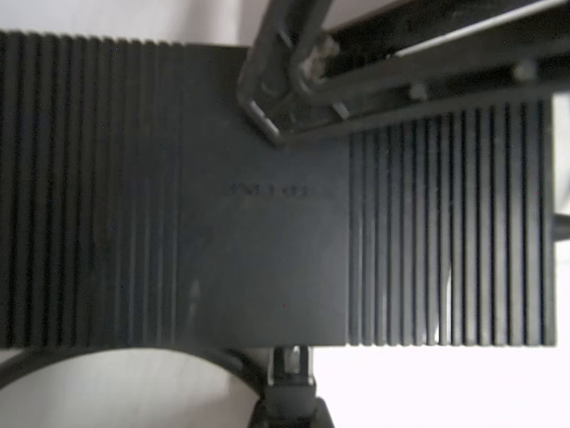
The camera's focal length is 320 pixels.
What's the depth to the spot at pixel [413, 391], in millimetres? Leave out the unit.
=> 96
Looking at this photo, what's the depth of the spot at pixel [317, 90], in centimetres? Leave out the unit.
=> 6.2
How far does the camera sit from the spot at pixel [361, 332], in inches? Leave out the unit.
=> 2.9
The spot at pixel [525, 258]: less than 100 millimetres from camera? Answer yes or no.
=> yes
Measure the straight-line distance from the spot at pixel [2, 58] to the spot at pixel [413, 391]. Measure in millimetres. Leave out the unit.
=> 139
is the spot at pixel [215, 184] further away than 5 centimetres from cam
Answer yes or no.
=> yes
